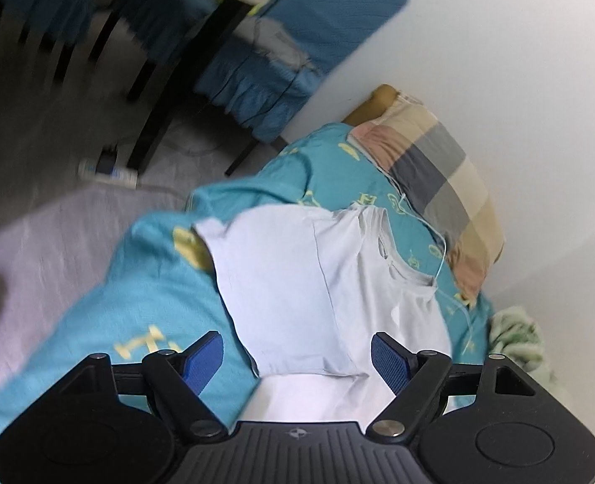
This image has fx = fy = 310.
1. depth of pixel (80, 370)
roughly 7.4 cm
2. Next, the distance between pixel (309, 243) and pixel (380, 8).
roughly 106.8 cm
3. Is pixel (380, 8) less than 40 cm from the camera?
no
